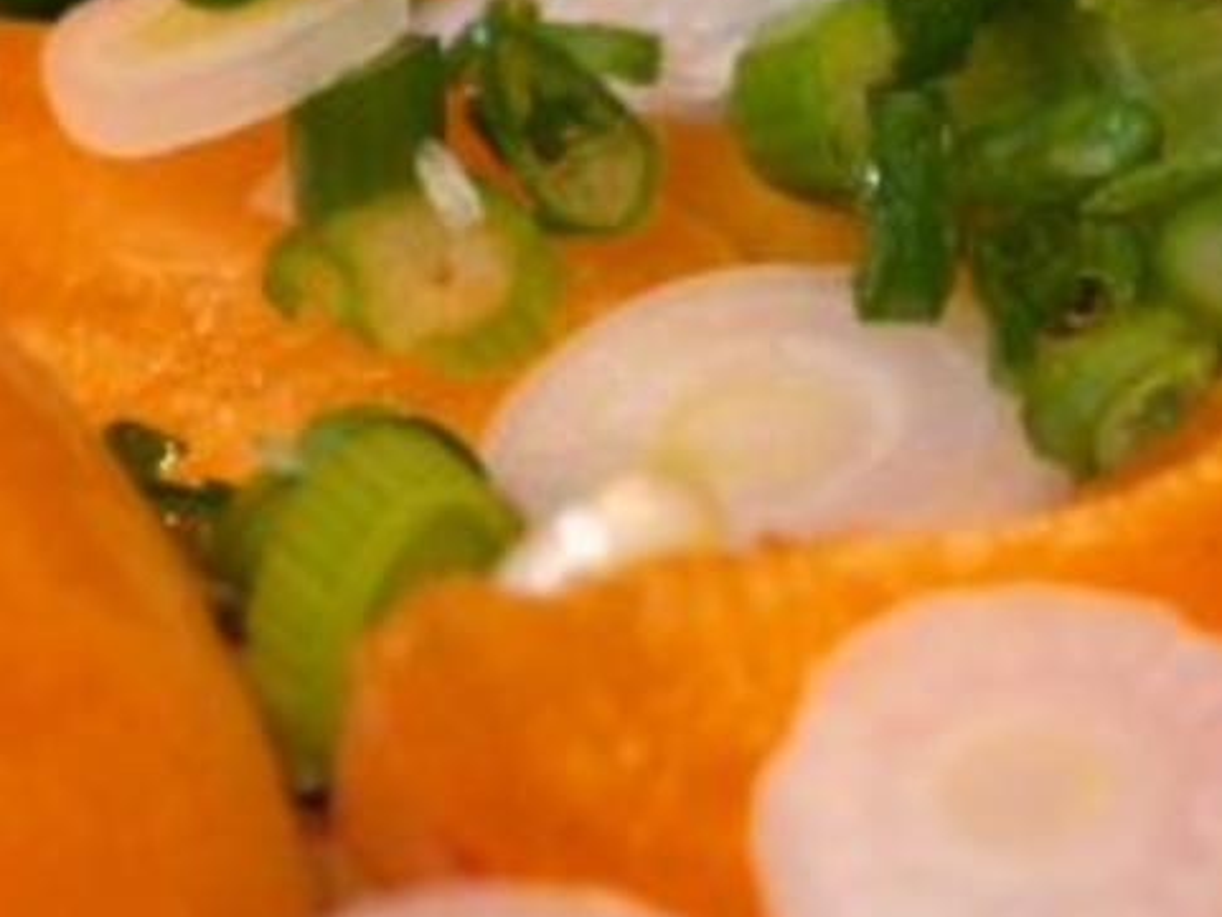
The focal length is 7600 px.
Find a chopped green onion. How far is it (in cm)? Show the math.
Position in the image: (356, 565)
Endpoints: (265, 717), (435, 428)
Span in pixels = √((435 - 265)² + (717 - 428)²) = 335 px
True span ≈ 1.1 cm
Depth = focal length × true span / span in pixels = 7600 × 1.1 / 335 = 25.0 cm
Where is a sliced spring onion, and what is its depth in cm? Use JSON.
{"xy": [1042, 831], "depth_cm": 23.1}
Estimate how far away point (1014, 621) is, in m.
0.24
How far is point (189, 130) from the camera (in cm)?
26.7
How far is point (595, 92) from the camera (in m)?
0.26
